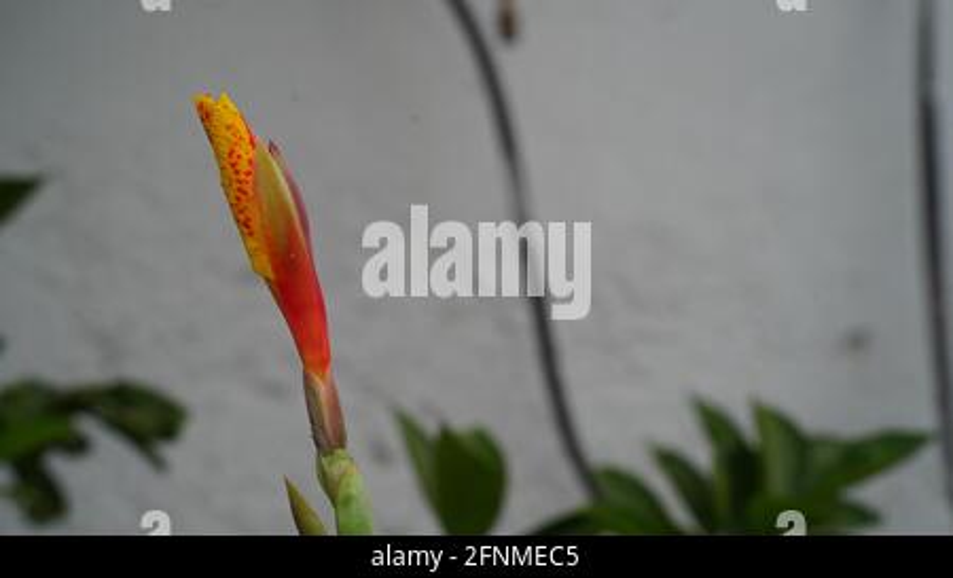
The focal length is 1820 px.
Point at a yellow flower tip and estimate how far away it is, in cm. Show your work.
Pixel: (236, 172)
Endpoints: (210, 96), (265, 278)
Apparent size = sqrt((265 - 210)^2 + (278 - 96)^2) = 190 px
Physical size ≈ 5.2 cm
Distance from the camera = focal length * physical size / apparent size = 1820 * 5.2 / 190 = 49.8 cm
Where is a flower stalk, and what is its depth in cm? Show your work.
Pixel: (293, 297)
Endpoints: (225, 98), (352, 530)
Apparent size = sqrt((352 - 225)^2 + (530 - 98)^2) = 450 px
Physical size ≈ 12.2 cm
Distance from the camera = focal length * physical size / apparent size = 1820 * 12.2 / 450 = 49.3 cm
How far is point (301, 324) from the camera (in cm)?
50.1
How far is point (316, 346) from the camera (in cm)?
50.8
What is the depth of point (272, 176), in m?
0.491
